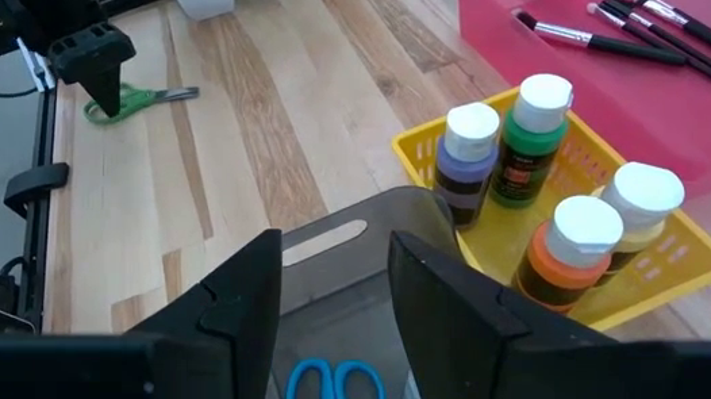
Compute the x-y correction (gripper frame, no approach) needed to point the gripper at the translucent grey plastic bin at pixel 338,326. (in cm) right by 1.7 cm / down by 14.0 cm
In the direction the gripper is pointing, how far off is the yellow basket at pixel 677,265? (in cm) 10.8 cm
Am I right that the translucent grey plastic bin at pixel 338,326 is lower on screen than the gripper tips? yes
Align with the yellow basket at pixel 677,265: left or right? right
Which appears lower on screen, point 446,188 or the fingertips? the fingertips
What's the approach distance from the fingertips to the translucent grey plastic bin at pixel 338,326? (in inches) 5.4 in
